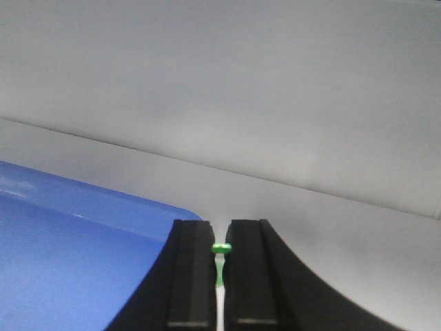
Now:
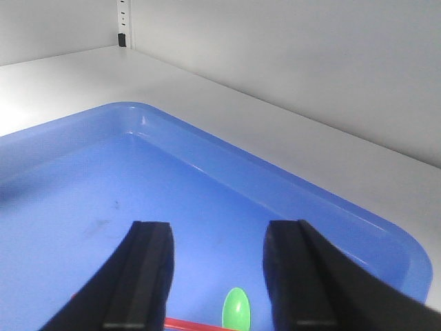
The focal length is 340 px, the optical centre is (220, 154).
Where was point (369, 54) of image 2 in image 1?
[175, 97]
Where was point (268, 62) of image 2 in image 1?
[102, 109]
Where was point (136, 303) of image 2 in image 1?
on the gripper
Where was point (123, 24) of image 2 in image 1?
out of view
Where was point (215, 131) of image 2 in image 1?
[56, 172]
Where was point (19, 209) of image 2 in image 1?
out of view
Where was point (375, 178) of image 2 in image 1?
[190, 186]
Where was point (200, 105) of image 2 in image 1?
[42, 153]
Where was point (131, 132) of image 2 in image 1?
out of view
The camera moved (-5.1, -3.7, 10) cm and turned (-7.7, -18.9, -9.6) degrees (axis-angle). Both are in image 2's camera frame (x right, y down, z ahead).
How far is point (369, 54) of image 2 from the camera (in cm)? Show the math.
Match in image 1: (175, 97)
Lens distortion: small
Corrected for the turn = (175, 97) rotated by (7.7, 18.9, 9.6) degrees = (303, 50)
Disparity in x = 303 − 369 = -66 px
Pixels from centre = 303 − 220 = 83 px
Depth = (focal length × move right − pixels from centre × move ahead) / disparity = (340 × (-5.1) − 83 × 10) / (-66) = (-1734 − 830) / (-66) = -2564 / (-66) = 38.8 cm
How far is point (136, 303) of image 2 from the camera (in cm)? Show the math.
Match in image 1: it moves with the camera, so can't triangulate
Estimated depth ≈ 7.5 cm
